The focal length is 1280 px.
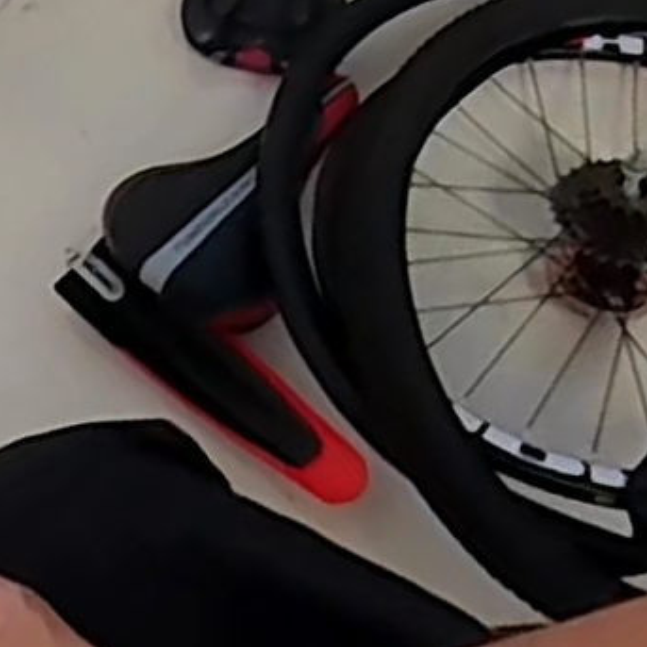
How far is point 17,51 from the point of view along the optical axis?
1117 millimetres

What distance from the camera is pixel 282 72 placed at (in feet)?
3.504

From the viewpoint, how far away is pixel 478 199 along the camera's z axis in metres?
1.043

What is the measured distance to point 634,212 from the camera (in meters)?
0.948

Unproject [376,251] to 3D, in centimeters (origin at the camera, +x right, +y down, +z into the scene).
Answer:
(3.7, -5.2, 91.9)

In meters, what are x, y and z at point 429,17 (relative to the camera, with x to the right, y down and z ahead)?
(0.090, -0.260, 1.083)

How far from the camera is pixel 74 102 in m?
1.099

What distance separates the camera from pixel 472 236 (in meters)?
1.055

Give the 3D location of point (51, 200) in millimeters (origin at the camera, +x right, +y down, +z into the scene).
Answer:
(-232, -104, 1073)

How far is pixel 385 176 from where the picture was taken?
0.966 m

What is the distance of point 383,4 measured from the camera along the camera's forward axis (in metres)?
1.086

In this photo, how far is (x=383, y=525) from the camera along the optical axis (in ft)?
3.165

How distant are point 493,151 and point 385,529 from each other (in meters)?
0.323
